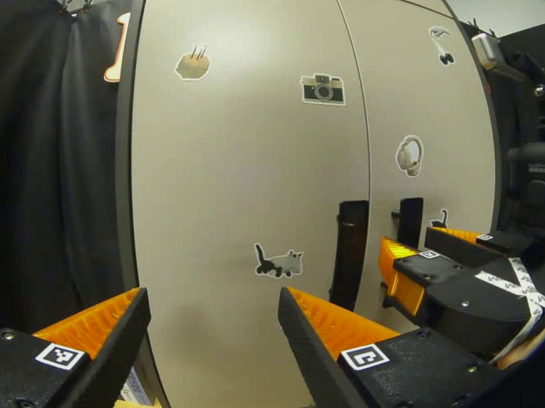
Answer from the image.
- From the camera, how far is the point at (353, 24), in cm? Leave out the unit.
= 25.6
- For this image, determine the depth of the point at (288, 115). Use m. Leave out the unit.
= 0.260
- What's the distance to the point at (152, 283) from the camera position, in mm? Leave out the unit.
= 264
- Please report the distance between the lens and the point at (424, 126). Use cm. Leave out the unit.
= 28.9
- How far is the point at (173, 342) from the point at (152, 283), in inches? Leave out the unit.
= 4.1
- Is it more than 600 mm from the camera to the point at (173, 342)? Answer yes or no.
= no
